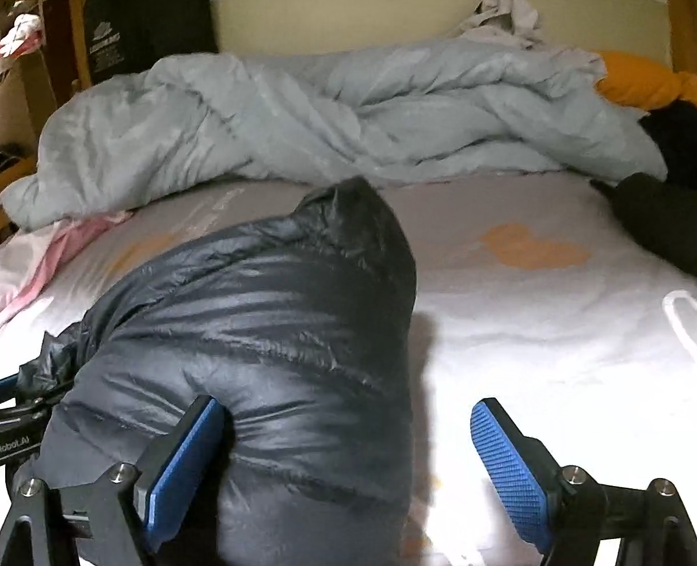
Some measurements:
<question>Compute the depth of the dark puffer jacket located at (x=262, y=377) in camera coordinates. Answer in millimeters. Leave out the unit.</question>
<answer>115</answer>
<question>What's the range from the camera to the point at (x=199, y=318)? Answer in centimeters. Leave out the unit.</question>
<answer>13.0</answer>
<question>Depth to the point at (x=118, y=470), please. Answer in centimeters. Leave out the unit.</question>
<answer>6.5</answer>
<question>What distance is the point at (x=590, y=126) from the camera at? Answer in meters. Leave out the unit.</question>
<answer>0.494</answer>
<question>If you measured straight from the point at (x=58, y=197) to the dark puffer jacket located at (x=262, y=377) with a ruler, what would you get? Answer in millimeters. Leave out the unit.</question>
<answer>733</answer>
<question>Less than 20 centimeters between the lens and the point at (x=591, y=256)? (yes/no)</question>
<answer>no</answer>
